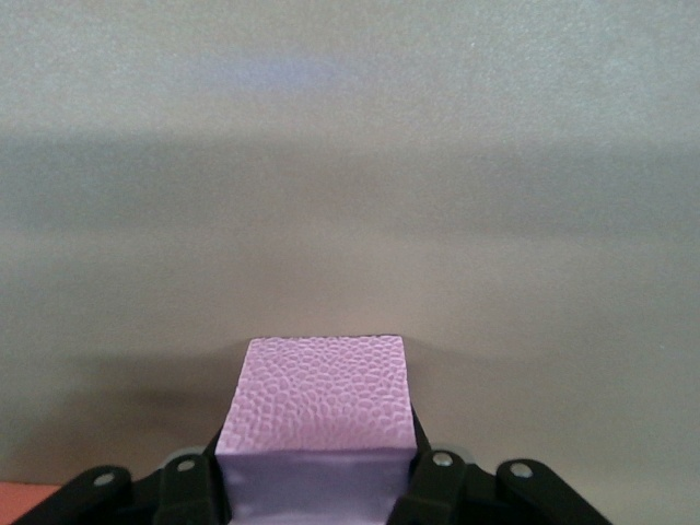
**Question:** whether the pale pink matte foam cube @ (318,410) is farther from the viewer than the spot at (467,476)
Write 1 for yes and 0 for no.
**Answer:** 1

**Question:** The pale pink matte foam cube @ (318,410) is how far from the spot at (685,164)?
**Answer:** 15.2 centimeters

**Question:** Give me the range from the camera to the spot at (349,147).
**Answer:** 14.4 centimeters

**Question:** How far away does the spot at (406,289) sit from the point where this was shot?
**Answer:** 16.2 centimeters

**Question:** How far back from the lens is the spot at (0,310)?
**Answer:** 16.3 centimeters

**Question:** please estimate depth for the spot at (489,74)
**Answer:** 13.7 centimeters

